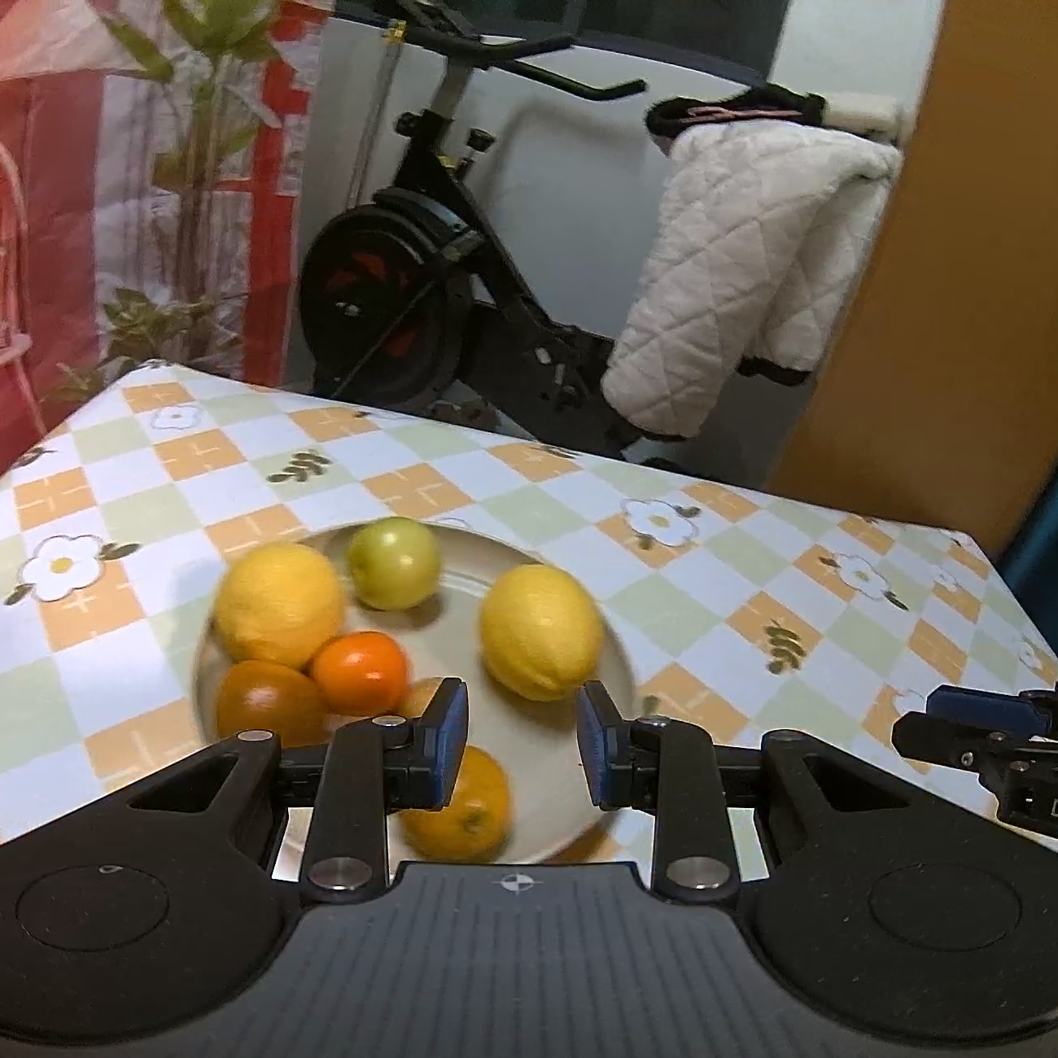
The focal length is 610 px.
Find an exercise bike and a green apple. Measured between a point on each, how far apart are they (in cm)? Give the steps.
Exercise bike: at (395, 325), depth ≈ 115.9 cm
Green apple: at (395, 560), depth ≈ 27.9 cm
Gap across the image ≈ 50.1 cm
Depth gap = 115.9 − 27.9 = 88.0 cm
Total distance = √(gap across the image² + depth gap²) = √(50.1² + 88.0²) = 101.3 cm
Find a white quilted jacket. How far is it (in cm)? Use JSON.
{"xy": [770, 211], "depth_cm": 62.4}
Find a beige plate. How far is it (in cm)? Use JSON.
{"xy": [531, 736], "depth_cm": 25.9}
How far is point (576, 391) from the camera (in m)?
1.067
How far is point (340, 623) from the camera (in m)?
0.249
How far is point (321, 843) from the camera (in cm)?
6.5
